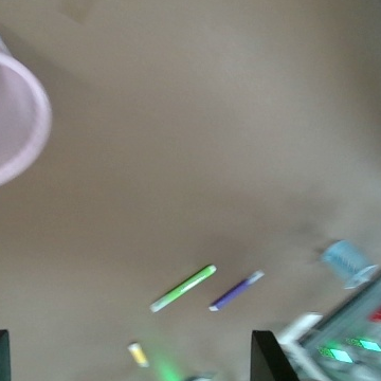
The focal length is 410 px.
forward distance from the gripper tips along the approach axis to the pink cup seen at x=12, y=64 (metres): 0.053
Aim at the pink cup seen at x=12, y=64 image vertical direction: up
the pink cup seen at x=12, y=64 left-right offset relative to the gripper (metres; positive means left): +0.063
